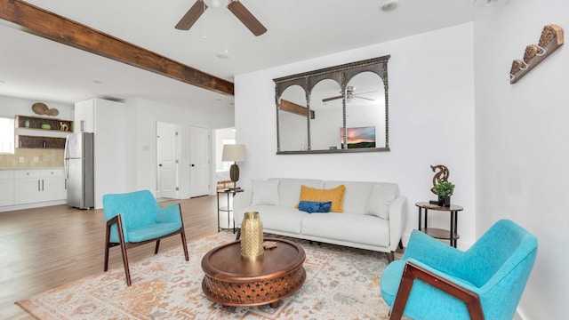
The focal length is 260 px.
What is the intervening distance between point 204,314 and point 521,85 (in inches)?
102

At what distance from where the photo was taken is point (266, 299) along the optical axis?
179 centimetres

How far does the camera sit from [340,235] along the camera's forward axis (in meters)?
2.79

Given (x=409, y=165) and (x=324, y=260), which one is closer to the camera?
(x=324, y=260)

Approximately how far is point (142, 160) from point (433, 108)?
20.2 ft

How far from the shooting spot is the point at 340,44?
3.51m

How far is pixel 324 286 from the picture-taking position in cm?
221

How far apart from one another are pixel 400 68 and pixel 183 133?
5866mm

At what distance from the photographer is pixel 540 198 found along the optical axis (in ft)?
4.63

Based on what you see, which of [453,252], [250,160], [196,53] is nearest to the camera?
[453,252]

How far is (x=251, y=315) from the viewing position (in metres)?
1.84

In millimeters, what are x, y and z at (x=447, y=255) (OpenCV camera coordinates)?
(1003, 588, 1606)

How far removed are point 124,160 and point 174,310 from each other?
556 cm

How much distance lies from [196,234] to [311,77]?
2903 millimetres

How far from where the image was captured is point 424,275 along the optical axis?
1187mm

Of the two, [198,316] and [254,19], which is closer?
[198,316]

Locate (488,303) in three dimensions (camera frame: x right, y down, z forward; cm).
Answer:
(87, 61, 111)

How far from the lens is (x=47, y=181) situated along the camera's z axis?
6281 mm

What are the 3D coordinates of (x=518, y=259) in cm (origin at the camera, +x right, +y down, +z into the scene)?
(96, 41, 107)

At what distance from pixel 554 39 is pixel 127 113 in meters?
7.27

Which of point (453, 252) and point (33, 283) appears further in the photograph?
point (33, 283)

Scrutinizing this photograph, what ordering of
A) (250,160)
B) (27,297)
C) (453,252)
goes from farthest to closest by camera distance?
(250,160)
(27,297)
(453,252)

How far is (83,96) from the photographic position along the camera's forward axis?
5957 millimetres
